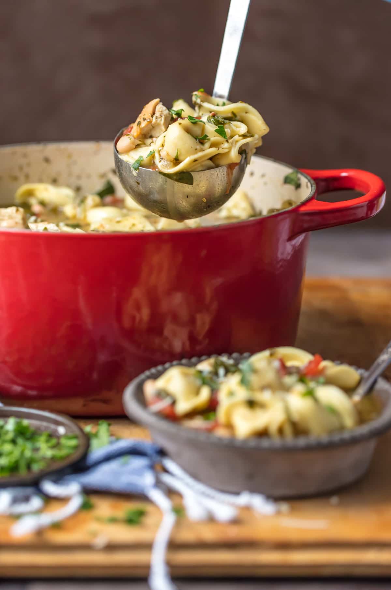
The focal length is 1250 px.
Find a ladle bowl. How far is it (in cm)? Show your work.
Pixel: (180, 187)
Opposite edges: (121, 183), (235, 190)
Size in pixels = sqrt((235 - 121)**2 + (190 - 183)**2) = 114 px
Physical size ~ 7.9 cm
Distance from the camera = focal length * physical size / size in pixels = 1250 * 7.9 / 114 = 86.6 cm
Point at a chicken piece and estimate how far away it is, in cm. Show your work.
Pixel: (152, 120)
Opposite edges: (118, 142), (164, 106)
Size in pixels = sqrt((164 - 118)**2 + (142 - 106)**2) = 58 px
Physical size ~ 4.0 cm
Distance from the camera = focal length * physical size / size in pixels = 1250 * 4.0 / 58 = 86.2 cm
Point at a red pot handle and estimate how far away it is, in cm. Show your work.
Pixel: (341, 208)
Opposite edges: (295, 219), (383, 183)
Size in pixels = sqrt((383 - 295)**2 + (219 - 183)**2) = 95 px
Physical size ~ 6.5 cm
Distance from the camera = focal length * physical size / size in pixels = 1250 * 6.5 / 95 = 85.5 cm
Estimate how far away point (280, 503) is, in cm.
71.1
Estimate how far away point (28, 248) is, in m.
0.775
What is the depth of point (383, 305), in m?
1.041
